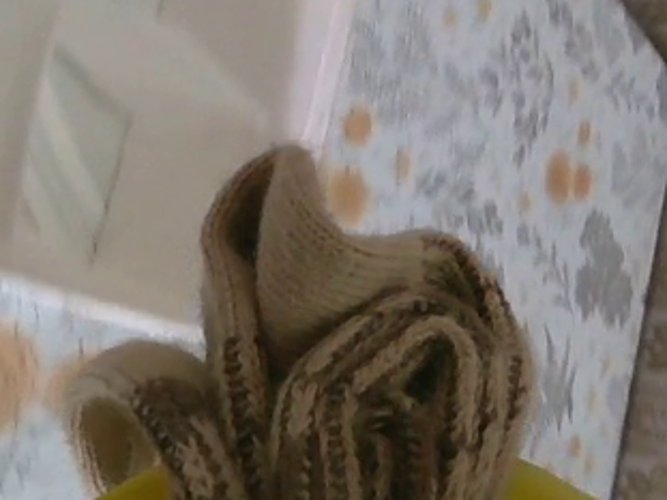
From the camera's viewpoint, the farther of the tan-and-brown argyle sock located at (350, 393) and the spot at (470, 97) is the spot at (470, 97).
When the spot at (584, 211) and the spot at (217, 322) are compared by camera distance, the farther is the spot at (584, 211).
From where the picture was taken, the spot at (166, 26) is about 24 centimeters away.
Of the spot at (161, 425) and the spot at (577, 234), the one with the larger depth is the spot at (577, 234).
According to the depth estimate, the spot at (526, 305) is 60 centimeters from the camera.
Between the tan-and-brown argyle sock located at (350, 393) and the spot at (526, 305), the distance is 54 centimeters.
